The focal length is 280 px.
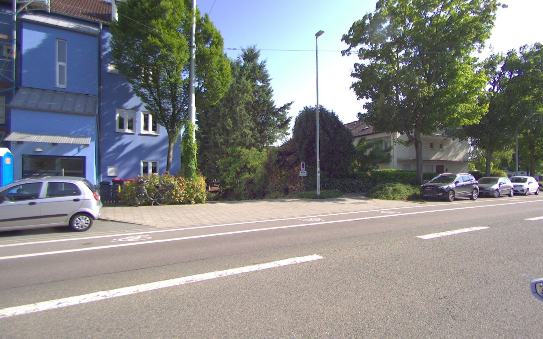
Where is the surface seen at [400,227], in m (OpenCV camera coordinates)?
(3.32, 1.41, 7.29)

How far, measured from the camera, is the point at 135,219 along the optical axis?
9377mm

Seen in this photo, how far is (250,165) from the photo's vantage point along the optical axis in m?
32.3

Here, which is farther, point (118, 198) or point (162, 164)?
point (162, 164)

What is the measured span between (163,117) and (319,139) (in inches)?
409

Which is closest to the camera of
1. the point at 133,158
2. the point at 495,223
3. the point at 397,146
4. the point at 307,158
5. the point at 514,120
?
the point at 495,223

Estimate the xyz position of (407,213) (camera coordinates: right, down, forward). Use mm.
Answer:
(5009, 1489, 10370)

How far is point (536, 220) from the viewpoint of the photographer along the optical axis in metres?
8.60

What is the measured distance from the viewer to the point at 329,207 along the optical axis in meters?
12.9

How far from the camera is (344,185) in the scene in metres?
21.7

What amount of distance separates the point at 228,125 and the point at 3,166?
72.4 ft

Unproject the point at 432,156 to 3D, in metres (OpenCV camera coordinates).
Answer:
(19.39, -1.74, 34.06)

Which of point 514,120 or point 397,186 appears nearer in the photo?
point 397,186

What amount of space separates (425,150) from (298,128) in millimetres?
20986

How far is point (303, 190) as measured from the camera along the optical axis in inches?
738

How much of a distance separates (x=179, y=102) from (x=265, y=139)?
61.7 feet

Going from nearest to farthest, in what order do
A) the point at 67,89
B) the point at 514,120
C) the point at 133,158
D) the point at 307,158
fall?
the point at 67,89 < the point at 133,158 < the point at 307,158 < the point at 514,120

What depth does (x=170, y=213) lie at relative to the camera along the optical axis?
10.6m

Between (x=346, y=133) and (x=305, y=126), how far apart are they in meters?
3.05

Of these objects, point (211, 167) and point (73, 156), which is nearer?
point (73, 156)

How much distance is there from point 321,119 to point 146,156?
498 inches

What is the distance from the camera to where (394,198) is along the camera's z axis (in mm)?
16669

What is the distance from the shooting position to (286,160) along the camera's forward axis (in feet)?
72.7
